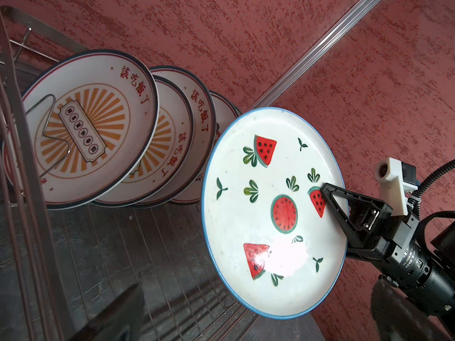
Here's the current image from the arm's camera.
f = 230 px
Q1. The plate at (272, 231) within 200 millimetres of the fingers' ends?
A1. Yes

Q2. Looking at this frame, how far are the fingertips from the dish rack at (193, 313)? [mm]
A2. Approximately 305 millimetres

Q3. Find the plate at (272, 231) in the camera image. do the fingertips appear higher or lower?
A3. Lower

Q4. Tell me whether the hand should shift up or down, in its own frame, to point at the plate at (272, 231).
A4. Down

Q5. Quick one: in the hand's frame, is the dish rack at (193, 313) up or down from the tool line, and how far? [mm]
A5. 249 millimetres down

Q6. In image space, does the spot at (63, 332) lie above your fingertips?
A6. No

